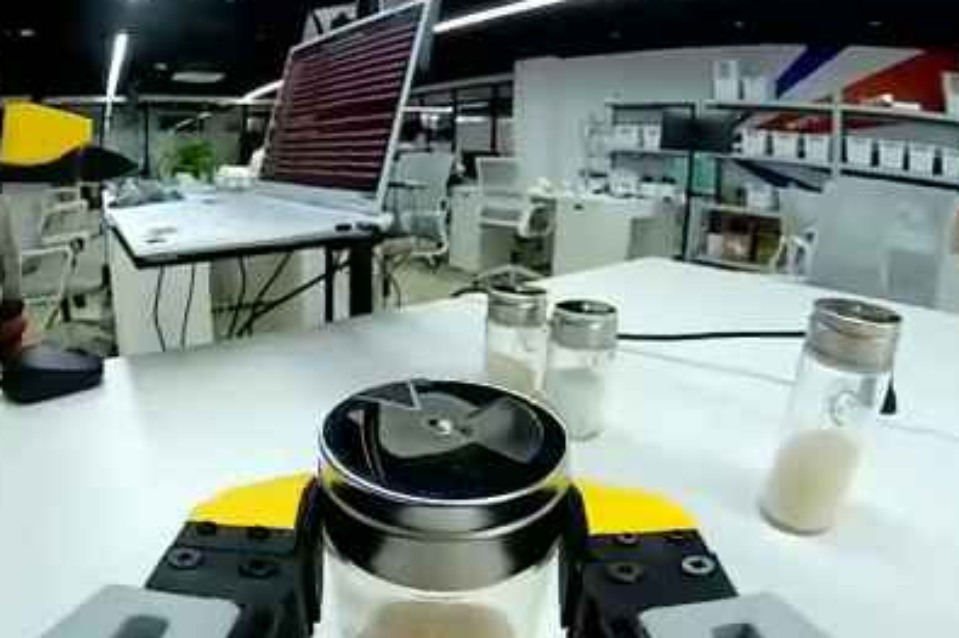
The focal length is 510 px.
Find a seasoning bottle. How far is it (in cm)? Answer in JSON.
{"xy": [581, 340], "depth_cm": 31.4}
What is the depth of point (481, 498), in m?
0.08
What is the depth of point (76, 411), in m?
0.30
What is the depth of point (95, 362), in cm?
35.0
